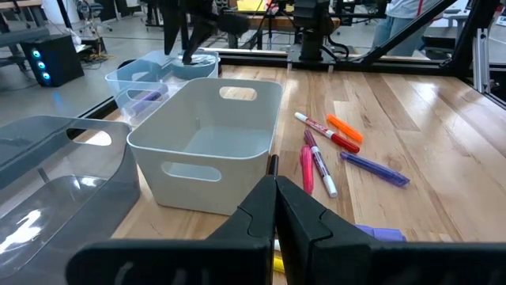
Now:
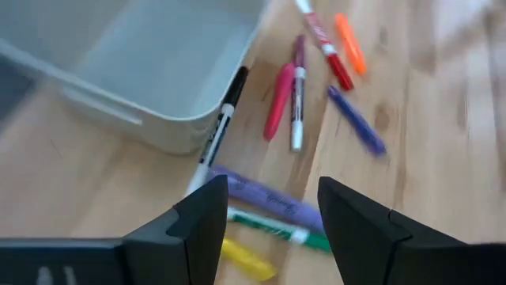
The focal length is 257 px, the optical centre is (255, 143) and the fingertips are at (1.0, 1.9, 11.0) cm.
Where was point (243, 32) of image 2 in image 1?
[267, 132]
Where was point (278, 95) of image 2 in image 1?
[305, 164]
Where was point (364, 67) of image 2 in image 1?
[361, 137]
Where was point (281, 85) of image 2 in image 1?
[305, 159]
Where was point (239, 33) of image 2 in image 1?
[264, 134]
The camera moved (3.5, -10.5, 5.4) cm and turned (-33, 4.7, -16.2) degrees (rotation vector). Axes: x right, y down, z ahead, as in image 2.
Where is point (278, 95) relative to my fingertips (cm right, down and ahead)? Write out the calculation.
Match in image 1: (305, 164)
Lens distortion: small
Corrected for the turn = (305, 164) rotated by (33, -4.7, 16.2) degrees = (302, 20)
Disparity in y = 20 - 95 = -75 px
Pixels from centre = 20 - 143 = -123 px
Depth = (focal length * move down - pixels from centre * move ahead) / disparity = (257 * (-10.5) - (-123) * 5.4) / (-75) = (-2698.5 - (-664.2)) / (-75) = -2034.3 / (-75) = 27.1 cm
Right of the camera = (x - centre x) * depth / focal length = (278 - 255) * 27.1 / 257 = 2.4 cm
Down from the camera = (y - centre y) * depth / focal length = (95 - 143) * 27.1 / 257 = -5.1 cm
Offset = (right, down, depth) - fingertips = (2.4, -5.1, 27.1) - (1.0, 1.9, 11.0) = (1.4, -7.0, 16.1) cm
Would closing now pinch that exact spot? no
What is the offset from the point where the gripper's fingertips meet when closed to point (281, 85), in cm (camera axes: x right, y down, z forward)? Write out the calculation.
Match in image 1: (305, 159)
Lens distortion: small
Corrected for the turn = (305, 159) rotated by (33, -4.7, 16.2) degrees = (304, 14)
Disparity in y = 14 - 85 = -71 px
Pixels from centre = 14 - 143 = -129 px
Depth = (focal length * move down - pixels from centre * move ahead) / disparity = (257 * (-10.5) - (-129) * 5.4) / (-71) = (-2698.5 - (-696.6)) / (-71) = -2001.9 / (-71) = 28.2 cm
Right of the camera = (x - centre x) * depth / focal length = (281 - 255) * 28.2 / 257 = 2.9 cm
Down from the camera = (y - centre y) * depth / focal length = (85 - 143) * 28.2 / 257 = -6.4 cm
Offset = (right, down, depth) - fingertips = (2.9, -6.4, 28.2) - (1.0, 1.9, 11.0) = (1.9, -8.3, 17.2) cm
Would closing now pinch that exact spot? no
